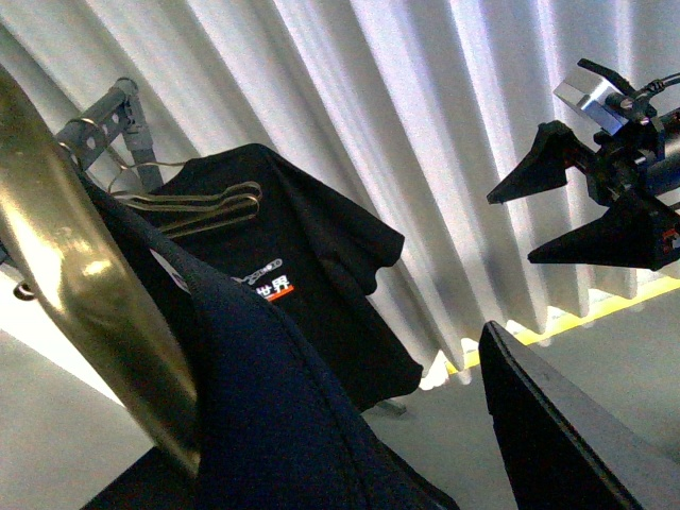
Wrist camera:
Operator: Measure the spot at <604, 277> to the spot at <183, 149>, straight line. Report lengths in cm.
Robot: 123.9cm.
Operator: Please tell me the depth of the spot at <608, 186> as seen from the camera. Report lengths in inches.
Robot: 12.2in.
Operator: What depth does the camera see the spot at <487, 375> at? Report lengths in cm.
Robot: 9.5cm.
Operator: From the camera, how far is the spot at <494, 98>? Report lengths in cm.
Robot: 88.6cm.
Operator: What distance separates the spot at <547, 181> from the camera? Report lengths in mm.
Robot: 363mm.
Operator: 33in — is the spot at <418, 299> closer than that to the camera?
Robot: No.
